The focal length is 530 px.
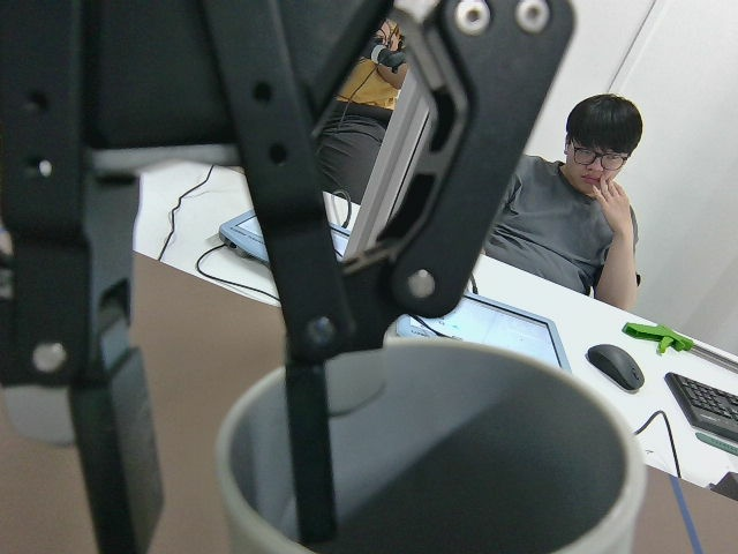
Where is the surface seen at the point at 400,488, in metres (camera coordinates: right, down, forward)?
(0.009, 0.062, 0.154)

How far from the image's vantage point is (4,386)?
102mm

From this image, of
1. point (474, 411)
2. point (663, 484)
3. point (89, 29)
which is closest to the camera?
point (89, 29)

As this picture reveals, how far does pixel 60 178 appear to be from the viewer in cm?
9.0

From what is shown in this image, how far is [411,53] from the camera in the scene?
0.339 feet

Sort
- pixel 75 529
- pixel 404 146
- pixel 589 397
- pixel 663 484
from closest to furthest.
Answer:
1. pixel 589 397
2. pixel 75 529
3. pixel 404 146
4. pixel 663 484

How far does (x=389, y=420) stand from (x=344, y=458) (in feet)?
0.054

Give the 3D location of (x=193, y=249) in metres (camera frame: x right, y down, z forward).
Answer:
(-0.294, -0.042, 0.885)

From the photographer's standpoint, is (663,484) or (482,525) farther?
(663,484)

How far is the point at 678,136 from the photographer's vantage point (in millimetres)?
2206

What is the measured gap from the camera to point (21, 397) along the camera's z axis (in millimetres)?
103

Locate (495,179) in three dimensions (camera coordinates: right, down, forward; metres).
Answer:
(0.023, -0.018, 0.100)

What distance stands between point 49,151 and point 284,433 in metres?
0.079

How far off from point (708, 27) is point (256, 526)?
2538 mm

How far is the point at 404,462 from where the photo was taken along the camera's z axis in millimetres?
153

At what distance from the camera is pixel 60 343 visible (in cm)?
9.8

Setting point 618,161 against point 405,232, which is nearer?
point 405,232

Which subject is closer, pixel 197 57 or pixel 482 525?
pixel 197 57

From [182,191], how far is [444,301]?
3.414ft

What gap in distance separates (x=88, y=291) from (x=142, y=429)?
1.61 inches

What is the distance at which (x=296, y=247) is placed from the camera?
9.6cm

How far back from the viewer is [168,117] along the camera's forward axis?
92 millimetres
